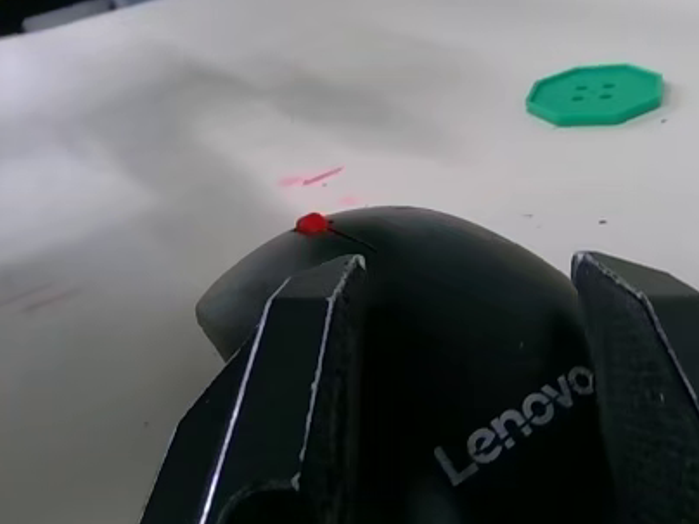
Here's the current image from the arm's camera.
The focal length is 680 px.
1. How far off is point (11, 185) from whoever took this picture? A rough figure will do.
~302 millimeters.
2. Which of point (587, 229) and point (305, 450) is at the front, depth-wise?
Point (305, 450).
3. does the camera sit more than 30 millimeters from point (616, 364)
(yes/no)
Yes.
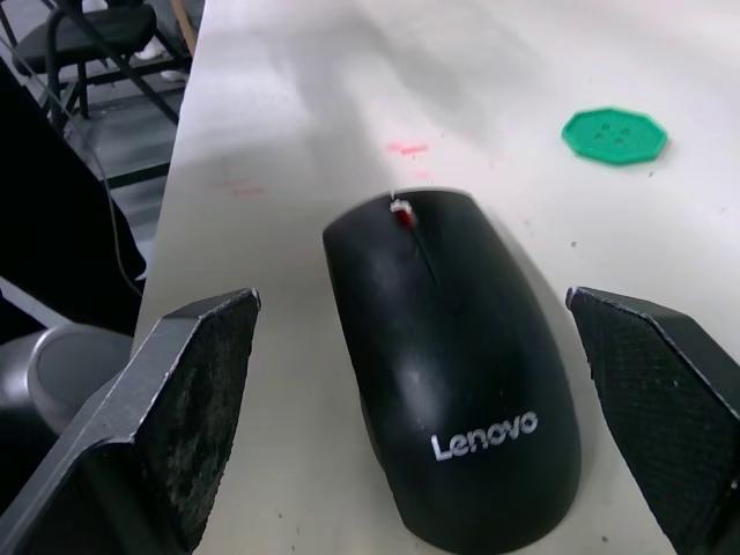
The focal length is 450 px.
4. How far off is point (429, 295) from whoever took this picture? A rough figure will do.
~138 millimeters.
5. Which of point (485, 301) and point (473, 21) is at the front, depth-wise?
Point (485, 301).
6. does the camera sit more than 100 millimeters from point (51, 390)
(yes/no)
Yes.
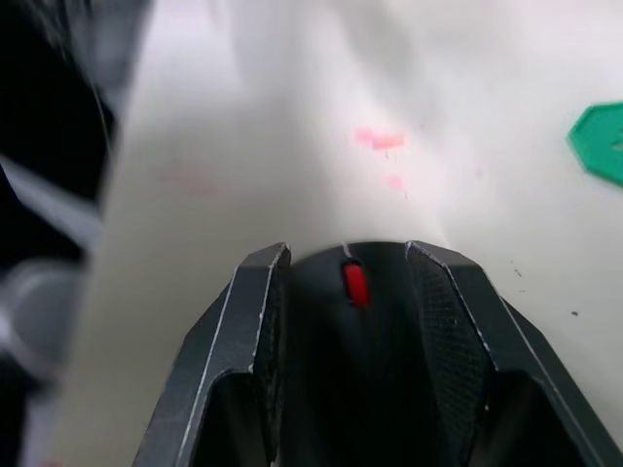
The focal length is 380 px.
7. How far off is point (522, 282) from whoever took this picture? A rough figure will do.
~128 millimeters.
8. Which of point (102, 207) and point (418, 34) is at the front, depth-wise?
Point (102, 207).
9. does the camera sit more than 35 millimeters from point (445, 340)
(yes/no)
Yes.
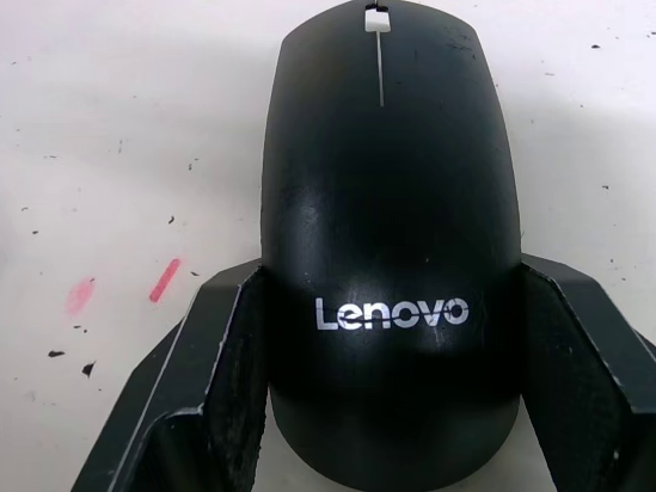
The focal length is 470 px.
10. How far off is point (251, 423) from whoever took this picture? A rough figure will do.
~76 millimeters.
11. Which of point (418, 238) and point (159, 288) is at the front, depth-wise?
Point (418, 238).
12. does the camera sit more than 200 millimeters from point (373, 98)
(yes/no)
No.
